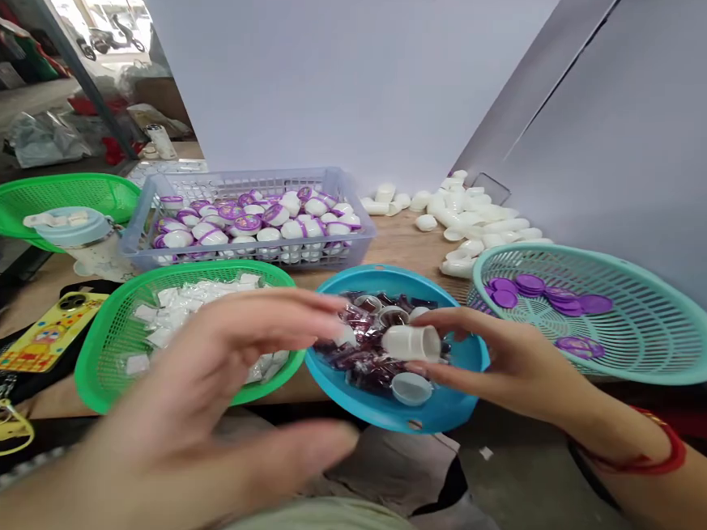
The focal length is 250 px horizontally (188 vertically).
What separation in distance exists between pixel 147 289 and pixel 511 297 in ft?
2.103

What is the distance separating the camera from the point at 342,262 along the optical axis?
1.707 feet

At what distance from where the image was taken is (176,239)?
0.376m

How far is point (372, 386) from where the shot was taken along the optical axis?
1.104ft

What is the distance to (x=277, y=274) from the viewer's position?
1.252 ft

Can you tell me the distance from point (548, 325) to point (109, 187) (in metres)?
1.017

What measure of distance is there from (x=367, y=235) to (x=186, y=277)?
0.319 meters

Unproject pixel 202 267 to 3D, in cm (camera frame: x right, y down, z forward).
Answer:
(-25.0, 0.3, 38.3)

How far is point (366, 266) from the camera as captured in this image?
1.388 ft

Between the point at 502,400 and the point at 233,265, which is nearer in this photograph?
the point at 502,400

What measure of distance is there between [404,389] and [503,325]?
18.8 centimetres

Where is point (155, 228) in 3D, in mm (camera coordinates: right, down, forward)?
(-388, -98, 437)

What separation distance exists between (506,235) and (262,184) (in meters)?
0.581

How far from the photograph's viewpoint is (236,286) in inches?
15.50

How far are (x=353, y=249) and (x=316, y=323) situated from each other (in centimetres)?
42.0

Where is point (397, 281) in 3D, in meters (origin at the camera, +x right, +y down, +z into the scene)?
(0.067, 0.035, 0.433)

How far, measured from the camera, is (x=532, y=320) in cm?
52.5

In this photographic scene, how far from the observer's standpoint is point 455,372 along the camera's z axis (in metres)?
0.212

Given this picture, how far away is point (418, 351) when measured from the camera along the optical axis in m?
0.226
